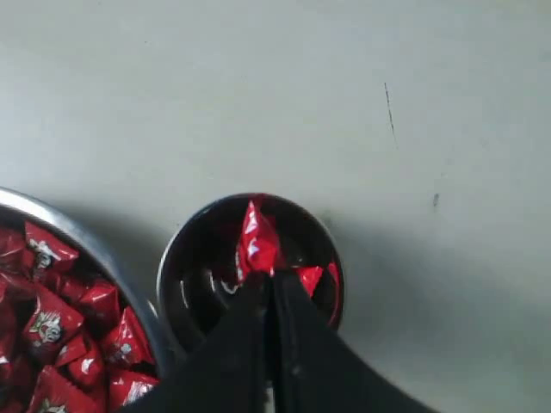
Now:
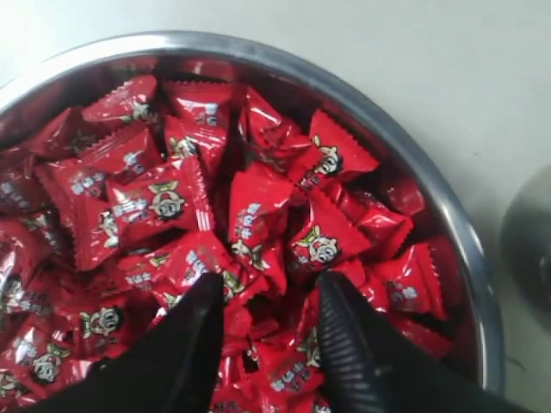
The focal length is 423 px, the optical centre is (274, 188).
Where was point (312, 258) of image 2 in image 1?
[44, 340]
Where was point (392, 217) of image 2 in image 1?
[106, 290]
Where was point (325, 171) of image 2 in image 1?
[44, 265]
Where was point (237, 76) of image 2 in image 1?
out of view
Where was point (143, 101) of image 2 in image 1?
out of view
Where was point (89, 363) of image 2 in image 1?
out of view
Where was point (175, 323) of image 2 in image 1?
on the gripper
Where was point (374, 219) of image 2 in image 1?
[93, 295]
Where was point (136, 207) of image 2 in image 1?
out of view
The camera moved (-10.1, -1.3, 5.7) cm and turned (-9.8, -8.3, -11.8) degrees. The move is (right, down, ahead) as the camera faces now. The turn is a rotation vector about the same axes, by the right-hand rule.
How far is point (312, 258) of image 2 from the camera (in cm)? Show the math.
Same point in image 1: (44, 340)
Lens distortion: small
Without the rotation = (44, 340) rotated by (9.8, 8.3, 11.8) degrees = (108, 217)
Parallax in x = 108 - 312 = -204 px
Pixels from centre = 108 - 274 = -166 px
Depth = (focal length * move right - pixels from centre * move ahead) / parallax = (423 * (-10.1) - (-166) * 5.7) / (-204) = (-4272.3 - (-946.2)) / (-204) = -3326.1 / (-204) = 16.3 cm
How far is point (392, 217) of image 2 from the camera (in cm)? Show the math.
Same point in image 1: (106, 290)
Lens distortion: small
Without the rotation = (106, 290) rotated by (9.8, 8.3, 11.8) degrees = (167, 185)
Parallax in x = 167 - 392 = -225 px
Pixels from centre = 167 - 274 = -107 px
Depth = (focal length * move right - pixels from centre * move ahead) / parallax = (423 * (-10.1) - (-107) * 5.7) / (-225) = (-4272.3 - (-609.9)) / (-225) = -3662.4 / (-225) = 16.3 cm
